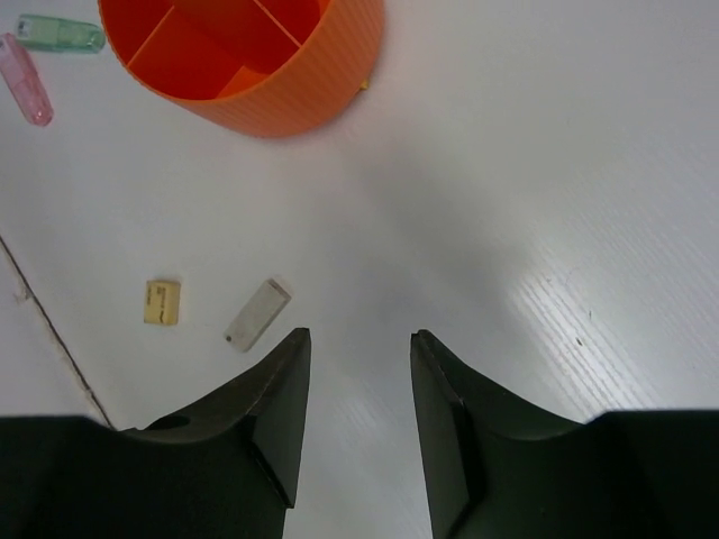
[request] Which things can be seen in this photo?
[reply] An orange divided container, a green translucent piece, a pink translucent piece, a small yellowish block, a pale grey oblong block and black gripper fingers are in view on a white surface.
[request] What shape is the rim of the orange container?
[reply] Round
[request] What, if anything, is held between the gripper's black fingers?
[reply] The gripper isn't holding anything; its fingers are open and empty.
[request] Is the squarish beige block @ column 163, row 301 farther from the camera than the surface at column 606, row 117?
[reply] Yes
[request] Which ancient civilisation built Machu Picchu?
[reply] The Inca
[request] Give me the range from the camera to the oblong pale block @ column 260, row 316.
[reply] 12.2 inches
